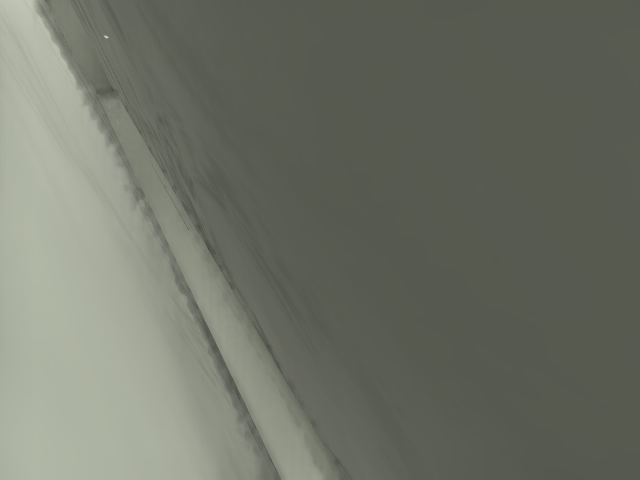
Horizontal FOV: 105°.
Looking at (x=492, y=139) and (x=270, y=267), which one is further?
(x=270, y=267)

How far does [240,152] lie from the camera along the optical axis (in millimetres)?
256

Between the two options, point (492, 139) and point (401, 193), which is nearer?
point (492, 139)

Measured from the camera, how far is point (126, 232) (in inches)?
17.19

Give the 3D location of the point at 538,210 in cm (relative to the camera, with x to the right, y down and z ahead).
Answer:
(6.3, -0.9, 7.1)

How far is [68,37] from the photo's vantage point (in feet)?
7.277

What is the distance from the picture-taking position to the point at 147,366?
22.4cm

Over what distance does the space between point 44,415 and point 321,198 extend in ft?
0.536

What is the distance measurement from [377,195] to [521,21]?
0.073 metres

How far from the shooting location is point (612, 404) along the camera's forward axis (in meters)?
0.077

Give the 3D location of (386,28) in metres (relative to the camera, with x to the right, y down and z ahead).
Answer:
(0.023, -0.072, 0.084)

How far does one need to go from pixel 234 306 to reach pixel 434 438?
1.097m

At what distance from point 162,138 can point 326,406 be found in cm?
90.2

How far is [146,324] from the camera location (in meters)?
0.283

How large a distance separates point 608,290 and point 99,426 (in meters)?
0.216

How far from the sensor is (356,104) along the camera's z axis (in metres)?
0.108

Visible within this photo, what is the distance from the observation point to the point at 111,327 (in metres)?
0.195

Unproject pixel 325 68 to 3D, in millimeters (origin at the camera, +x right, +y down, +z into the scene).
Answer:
(3, -79, 114)

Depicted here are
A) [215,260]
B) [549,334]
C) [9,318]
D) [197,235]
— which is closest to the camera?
[549,334]

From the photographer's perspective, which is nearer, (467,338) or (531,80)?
(531,80)

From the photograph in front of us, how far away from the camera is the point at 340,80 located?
110 millimetres

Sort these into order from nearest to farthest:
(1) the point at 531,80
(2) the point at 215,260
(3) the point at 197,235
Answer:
1. (1) the point at 531,80
2. (2) the point at 215,260
3. (3) the point at 197,235

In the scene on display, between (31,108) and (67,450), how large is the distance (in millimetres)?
373
